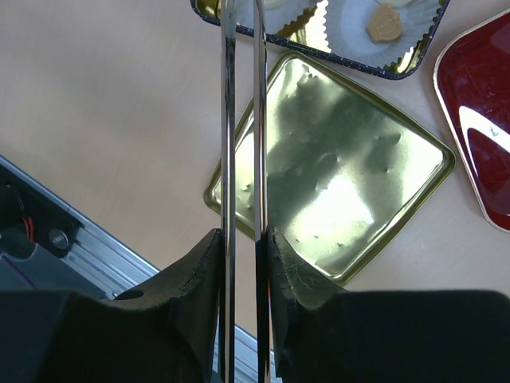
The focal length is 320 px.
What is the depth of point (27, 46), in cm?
33.9
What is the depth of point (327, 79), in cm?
26.9
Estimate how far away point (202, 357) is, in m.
0.090
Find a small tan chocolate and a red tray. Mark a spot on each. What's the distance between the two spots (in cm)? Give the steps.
Small tan chocolate: at (385, 28), depth ≈ 23.0 cm
Red tray: at (472, 73), depth ≈ 23.9 cm
Offset in the image plane ≈ 7.7 cm
Depth offset = 23.9 - 23.0 = 0.9 cm
Distance = sqrt(offset in the image plane^2 + depth offset^2) = sqrt(7.7^2 + 0.9^2) = 7.8 cm
